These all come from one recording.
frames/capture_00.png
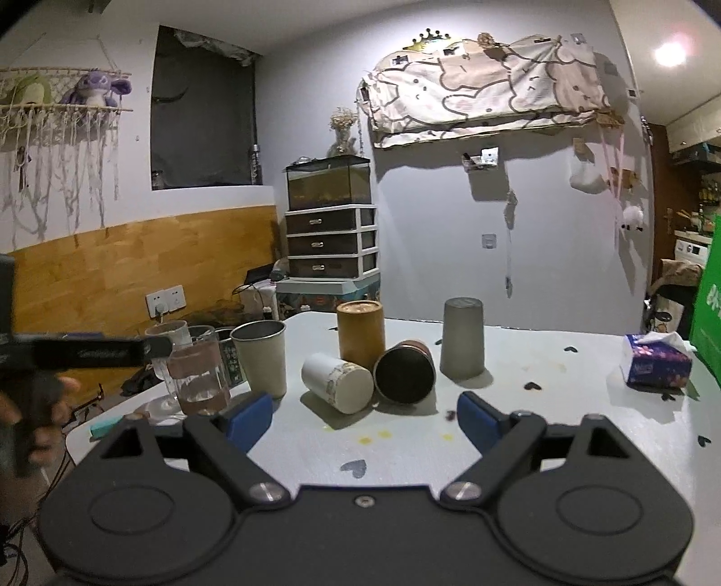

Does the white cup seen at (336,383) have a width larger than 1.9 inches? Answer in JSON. {"answer": true}
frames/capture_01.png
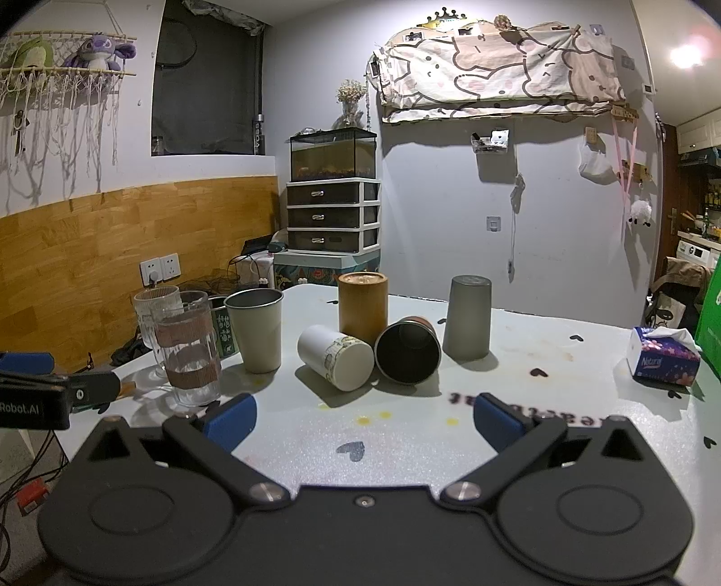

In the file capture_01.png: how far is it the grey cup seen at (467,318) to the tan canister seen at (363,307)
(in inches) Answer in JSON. {"answer_in": 6.0}
